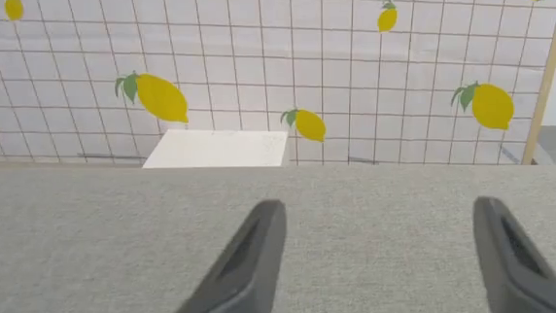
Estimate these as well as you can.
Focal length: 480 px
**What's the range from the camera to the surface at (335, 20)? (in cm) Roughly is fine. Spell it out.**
seventy-two centimetres

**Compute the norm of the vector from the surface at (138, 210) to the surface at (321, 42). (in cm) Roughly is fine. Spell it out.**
fifty centimetres

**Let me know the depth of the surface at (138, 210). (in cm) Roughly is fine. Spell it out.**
thirty-one centimetres

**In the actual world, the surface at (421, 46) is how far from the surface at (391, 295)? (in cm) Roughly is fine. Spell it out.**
fifty-seven centimetres

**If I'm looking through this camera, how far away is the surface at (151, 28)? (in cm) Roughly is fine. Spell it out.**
seventy-six centimetres

